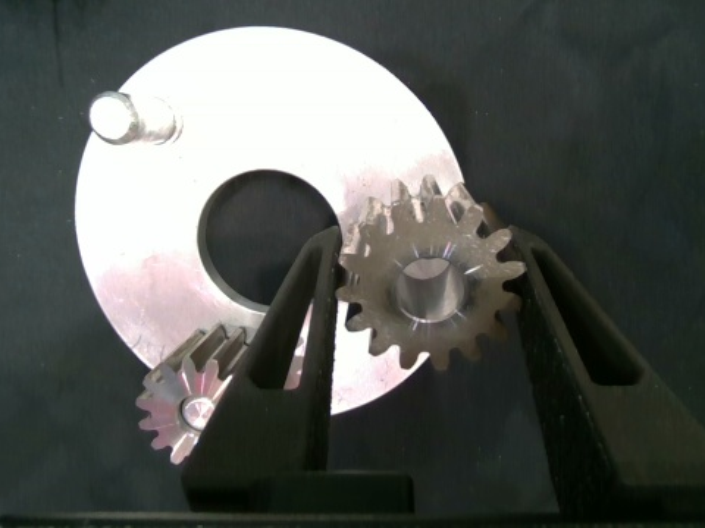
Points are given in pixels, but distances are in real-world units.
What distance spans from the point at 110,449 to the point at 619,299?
0.692 feet

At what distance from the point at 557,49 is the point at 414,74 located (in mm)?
45

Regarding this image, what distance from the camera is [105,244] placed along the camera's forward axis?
17.7cm

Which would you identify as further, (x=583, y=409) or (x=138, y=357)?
(x=138, y=357)

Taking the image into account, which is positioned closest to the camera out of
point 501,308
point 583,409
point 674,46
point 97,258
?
point 583,409

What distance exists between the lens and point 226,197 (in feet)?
0.561

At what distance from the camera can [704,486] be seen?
59 millimetres

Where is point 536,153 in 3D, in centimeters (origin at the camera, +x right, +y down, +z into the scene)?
(6.1, -3.7, 15.5)

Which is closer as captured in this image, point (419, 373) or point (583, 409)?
point (583, 409)

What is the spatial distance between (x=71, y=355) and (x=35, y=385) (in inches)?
0.88

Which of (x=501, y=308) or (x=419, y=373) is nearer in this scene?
(x=501, y=308)

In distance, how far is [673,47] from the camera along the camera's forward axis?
142 mm

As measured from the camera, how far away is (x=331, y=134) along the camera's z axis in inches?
6.24

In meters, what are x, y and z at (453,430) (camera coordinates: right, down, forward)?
(0.040, 0.066, 0.186)

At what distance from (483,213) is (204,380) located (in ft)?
0.342

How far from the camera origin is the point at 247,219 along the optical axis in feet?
0.566

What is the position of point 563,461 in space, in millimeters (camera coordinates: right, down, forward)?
(37, 34, 80)

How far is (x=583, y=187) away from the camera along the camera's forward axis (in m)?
0.156

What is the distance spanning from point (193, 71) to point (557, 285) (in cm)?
13.1

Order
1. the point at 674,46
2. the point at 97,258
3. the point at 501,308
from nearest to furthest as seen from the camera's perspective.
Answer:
the point at 501,308 < the point at 674,46 < the point at 97,258

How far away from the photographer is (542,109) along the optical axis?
0.496ft

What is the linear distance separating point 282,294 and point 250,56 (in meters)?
0.095

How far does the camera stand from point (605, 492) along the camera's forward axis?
63mm
